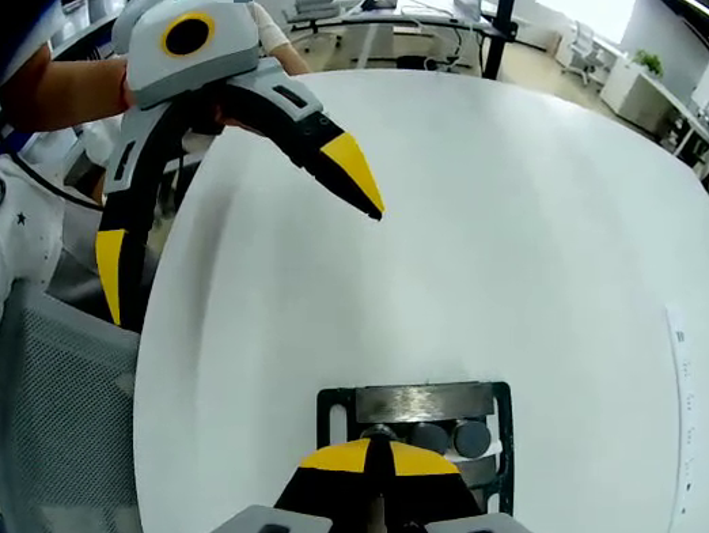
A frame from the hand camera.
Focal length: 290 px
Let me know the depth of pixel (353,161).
145 millimetres
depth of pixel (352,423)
172 millimetres
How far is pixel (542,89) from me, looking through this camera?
1960 millimetres
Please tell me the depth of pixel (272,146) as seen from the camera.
332 millimetres
